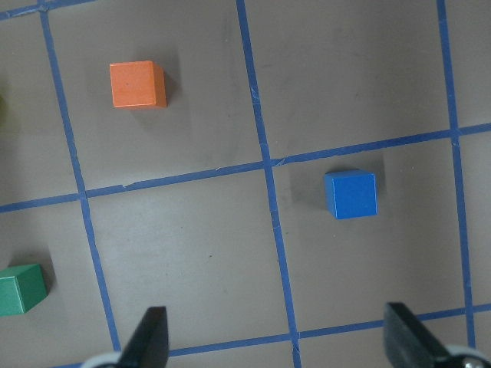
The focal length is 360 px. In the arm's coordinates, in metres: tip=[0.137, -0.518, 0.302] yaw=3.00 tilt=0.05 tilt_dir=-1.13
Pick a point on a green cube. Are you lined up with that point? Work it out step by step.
Green cube: at (23, 289)
Spot straight below the gripper: (263, 212)
Offset right in the picture ≈ -0.302 m
Offset up in the picture ≈ -0.086 m
Picture right, in the arm's axes = (cos(yaw), sin(yaw)) = (cos(3.00), sin(3.00)) = (-0.990, 0.141)
Picture up, in the arm's axes = (-sin(yaw), cos(yaw)) = (-0.141, -0.990)
Move = offset right × picture right + offset up × picture up = -0.302 × (-0.990, 0.141) + (-0.086) × (-0.141, -0.990) = (0.311, 0.043) m
Target = tip + move = (0.137, -0.518) + (0.311, 0.043) = (0.448, -0.475) m
Length of the move = √(0.311² + 0.043²) = 0.314 m
Lined up (within 0.02 m)? 0.314 ≥ 0.02, so no
